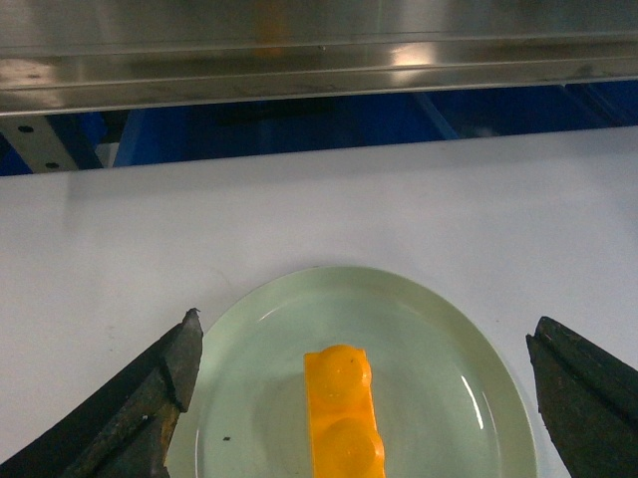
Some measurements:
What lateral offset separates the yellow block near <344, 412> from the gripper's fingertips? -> left by 0.3 centimeters
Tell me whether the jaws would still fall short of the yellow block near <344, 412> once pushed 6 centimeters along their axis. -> nope
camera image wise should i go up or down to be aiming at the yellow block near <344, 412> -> down
